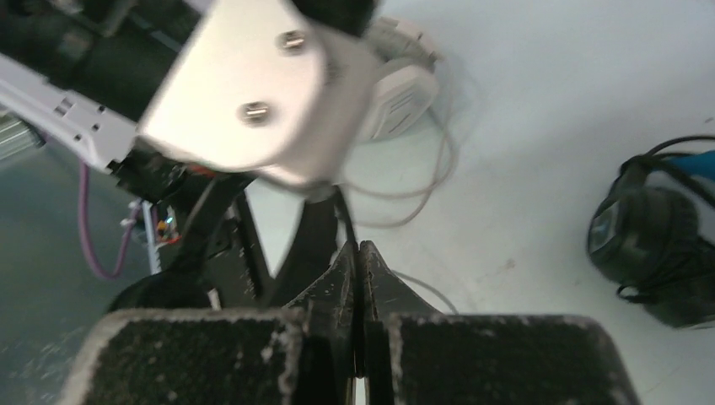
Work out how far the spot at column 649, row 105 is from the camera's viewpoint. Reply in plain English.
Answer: Its depth is about 45.4 cm.
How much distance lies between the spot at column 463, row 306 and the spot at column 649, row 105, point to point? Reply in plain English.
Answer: I get 35.0 cm.
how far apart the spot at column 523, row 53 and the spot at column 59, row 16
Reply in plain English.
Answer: About 54.6 cm apart.
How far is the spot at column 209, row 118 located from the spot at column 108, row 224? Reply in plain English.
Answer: Around 57.3 cm.
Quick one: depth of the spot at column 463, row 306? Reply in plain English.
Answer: Somewhere near 40.5 cm.
